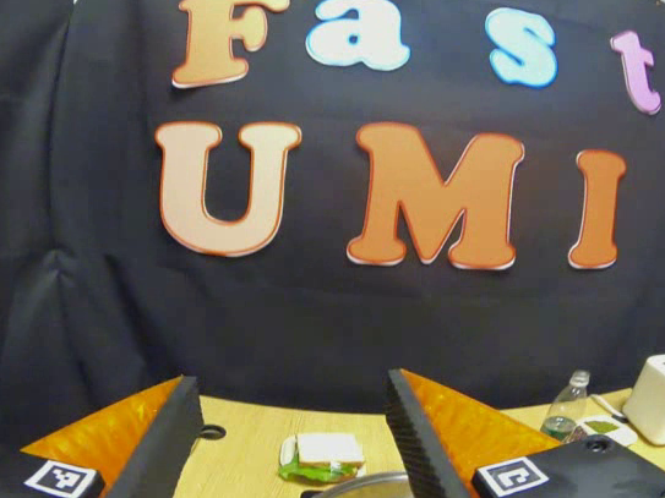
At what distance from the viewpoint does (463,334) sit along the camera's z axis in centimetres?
76.2

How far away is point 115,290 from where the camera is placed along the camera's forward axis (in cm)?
78.3

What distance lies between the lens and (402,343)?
0.77 meters

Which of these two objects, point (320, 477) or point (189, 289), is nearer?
point (320, 477)

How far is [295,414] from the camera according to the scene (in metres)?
0.72

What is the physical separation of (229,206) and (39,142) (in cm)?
44.7

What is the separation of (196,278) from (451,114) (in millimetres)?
637

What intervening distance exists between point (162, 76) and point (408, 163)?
1.902ft

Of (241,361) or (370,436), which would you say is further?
(241,361)

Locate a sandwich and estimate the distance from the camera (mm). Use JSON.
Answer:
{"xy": [323, 454], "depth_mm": 538}

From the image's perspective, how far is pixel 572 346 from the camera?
736 mm

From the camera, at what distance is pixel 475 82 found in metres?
0.68

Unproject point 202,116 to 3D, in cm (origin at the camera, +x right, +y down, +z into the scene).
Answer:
(-26.7, -31.0, 73.7)

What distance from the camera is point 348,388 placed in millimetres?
799

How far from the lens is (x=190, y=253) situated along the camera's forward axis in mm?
768

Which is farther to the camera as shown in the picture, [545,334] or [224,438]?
[545,334]

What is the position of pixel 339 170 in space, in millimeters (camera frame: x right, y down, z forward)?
(16, -167, 725)

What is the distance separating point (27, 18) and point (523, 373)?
141.6 centimetres
